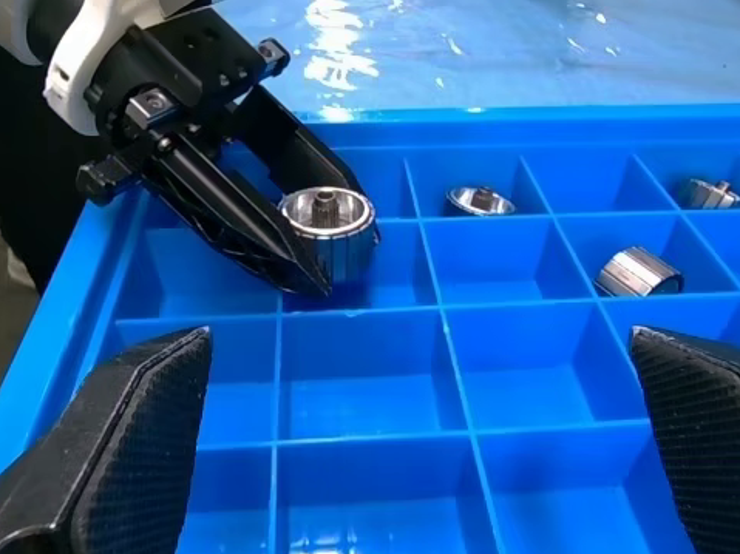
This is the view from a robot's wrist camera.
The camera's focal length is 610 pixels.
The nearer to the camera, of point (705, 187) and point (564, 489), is point (564, 489).
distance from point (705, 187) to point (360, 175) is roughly 0.148m
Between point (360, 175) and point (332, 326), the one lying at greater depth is point (360, 175).
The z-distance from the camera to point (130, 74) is 0.190m.
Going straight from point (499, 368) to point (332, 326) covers 0.062m.
